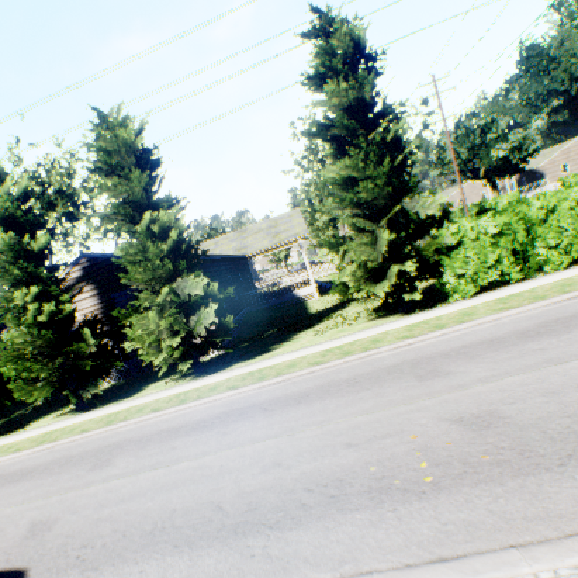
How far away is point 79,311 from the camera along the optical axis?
21619 millimetres

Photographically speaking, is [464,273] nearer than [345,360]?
No

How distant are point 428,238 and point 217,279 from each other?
11.9 metres

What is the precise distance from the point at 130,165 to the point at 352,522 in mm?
15845

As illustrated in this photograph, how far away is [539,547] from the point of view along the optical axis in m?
4.24

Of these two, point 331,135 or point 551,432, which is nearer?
point 551,432

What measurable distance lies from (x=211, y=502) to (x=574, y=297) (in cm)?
1095

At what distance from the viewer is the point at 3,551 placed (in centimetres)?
693

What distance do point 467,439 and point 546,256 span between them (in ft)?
42.2

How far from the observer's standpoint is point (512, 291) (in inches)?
600

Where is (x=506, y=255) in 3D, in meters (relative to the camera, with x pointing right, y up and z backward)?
(7.01, 0.96, -16.14)

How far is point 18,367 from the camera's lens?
51.6ft

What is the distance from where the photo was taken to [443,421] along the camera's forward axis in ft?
24.6

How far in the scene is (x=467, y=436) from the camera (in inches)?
266

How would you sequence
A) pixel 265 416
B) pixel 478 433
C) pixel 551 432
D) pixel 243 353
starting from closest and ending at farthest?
1. pixel 551 432
2. pixel 478 433
3. pixel 265 416
4. pixel 243 353

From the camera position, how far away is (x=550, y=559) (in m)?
4.06

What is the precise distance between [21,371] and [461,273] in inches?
730

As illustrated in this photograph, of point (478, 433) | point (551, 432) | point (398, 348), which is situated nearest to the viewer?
point (551, 432)

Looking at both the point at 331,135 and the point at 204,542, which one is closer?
the point at 204,542

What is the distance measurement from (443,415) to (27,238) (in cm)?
1668

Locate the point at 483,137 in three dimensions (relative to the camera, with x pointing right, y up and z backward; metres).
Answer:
(26.46, 20.51, -70.74)

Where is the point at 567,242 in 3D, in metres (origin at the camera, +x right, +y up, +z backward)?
(8.77, 1.32, -16.08)

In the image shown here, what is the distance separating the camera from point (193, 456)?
9.00 metres
